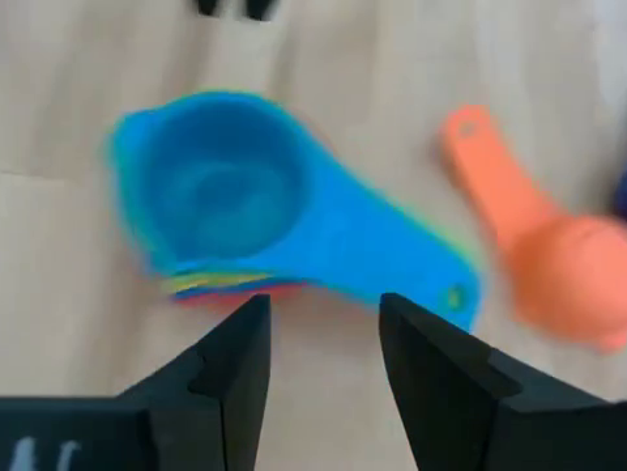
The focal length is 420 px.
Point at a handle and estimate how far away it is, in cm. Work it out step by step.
Position in the image: (517, 209)
Opposite edges: (450, 115), (531, 231)
Size in pixels = √((531 − 450)² + (231 − 115)²) = 141 px
Real size ≈ 7.5 cm
Depth = focal length × real size ÷ size in pixels = 420 × 7.5 ÷ 141 = 22.3 cm
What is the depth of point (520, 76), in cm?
25.0
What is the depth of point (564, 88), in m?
0.250
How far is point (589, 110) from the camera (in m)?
0.245
